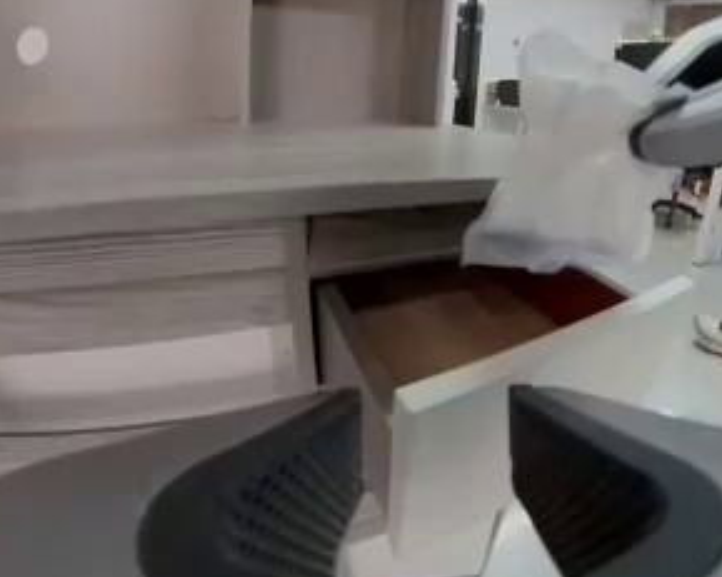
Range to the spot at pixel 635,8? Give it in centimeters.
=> 293.0 cm
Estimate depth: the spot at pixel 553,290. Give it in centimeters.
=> 26.8 cm
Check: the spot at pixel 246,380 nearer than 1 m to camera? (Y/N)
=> Y
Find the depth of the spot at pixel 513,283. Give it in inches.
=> 12.4 in
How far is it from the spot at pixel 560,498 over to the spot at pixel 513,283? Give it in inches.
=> 10.2 in
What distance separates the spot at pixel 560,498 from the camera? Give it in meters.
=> 0.077 m
